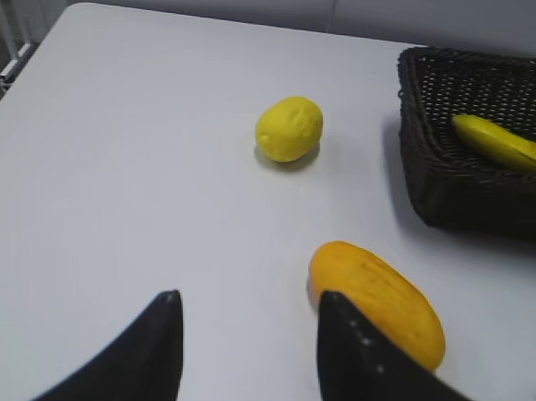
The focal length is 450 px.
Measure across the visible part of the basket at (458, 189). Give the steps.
Real size ≈ 19.0 cm
Opposite edges: (466, 52), (466, 231)
Apparent size = 231 - 52 = 179 px
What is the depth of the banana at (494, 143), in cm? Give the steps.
Real size ≈ 3.2 cm
Opposite edges: (488, 157), (502, 127)
Apparent size = √((502 - 488)² + (157 - 127)²) = 33 px
Distance from the camera = focal length × real size / apparent size = 450 × 3.2 / 33 = 43.6 cm
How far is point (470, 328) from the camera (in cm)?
38.3
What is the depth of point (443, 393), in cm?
7.4
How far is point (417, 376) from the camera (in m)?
0.08
